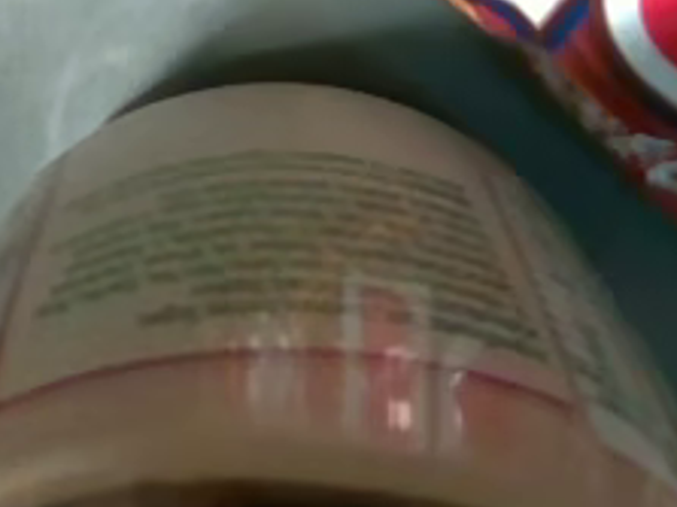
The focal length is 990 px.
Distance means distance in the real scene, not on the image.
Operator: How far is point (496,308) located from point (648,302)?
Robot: 1.6 inches
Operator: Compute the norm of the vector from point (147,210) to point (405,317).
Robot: 0.9 inches
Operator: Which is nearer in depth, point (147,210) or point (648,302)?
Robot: point (147,210)
